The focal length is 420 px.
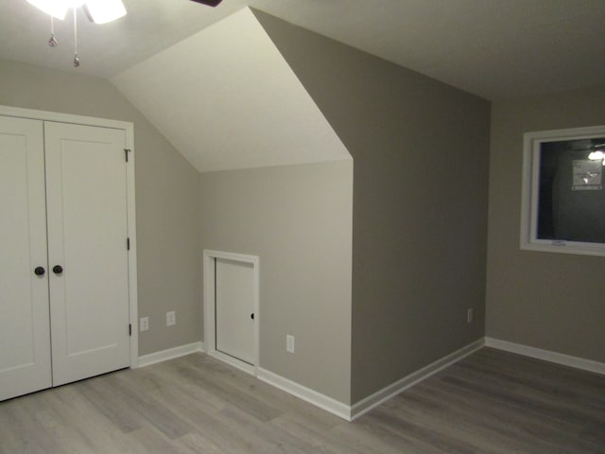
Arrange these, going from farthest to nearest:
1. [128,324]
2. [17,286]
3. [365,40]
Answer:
[128,324] → [17,286] → [365,40]

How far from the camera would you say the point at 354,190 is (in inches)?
105

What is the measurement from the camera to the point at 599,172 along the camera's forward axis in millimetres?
3525

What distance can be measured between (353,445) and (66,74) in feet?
10.6

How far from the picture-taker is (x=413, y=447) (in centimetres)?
242

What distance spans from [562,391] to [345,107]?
2639mm

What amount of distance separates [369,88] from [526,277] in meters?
2.39

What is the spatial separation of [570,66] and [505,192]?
1.29 meters

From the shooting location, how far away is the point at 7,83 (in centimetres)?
286

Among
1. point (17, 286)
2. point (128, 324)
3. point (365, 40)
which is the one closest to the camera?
point (365, 40)

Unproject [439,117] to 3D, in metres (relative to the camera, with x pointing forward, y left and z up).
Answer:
(3.38, -1.10, 0.88)

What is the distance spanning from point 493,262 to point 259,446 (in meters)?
2.83

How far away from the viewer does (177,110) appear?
3.20 m

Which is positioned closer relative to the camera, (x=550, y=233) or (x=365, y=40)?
(x=365, y=40)

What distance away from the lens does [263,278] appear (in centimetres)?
329

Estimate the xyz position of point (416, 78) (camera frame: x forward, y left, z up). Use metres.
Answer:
(3.14, -0.85, 1.11)

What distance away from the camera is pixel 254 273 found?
11.0 ft

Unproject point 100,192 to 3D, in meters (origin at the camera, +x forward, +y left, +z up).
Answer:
(3.31, 1.58, 0.27)

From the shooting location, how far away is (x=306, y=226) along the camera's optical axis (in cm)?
295

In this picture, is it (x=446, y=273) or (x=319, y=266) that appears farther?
(x=446, y=273)

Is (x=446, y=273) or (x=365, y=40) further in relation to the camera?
(x=446, y=273)

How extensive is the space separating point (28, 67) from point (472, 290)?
4010mm

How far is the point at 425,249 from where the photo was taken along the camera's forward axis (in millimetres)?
3324
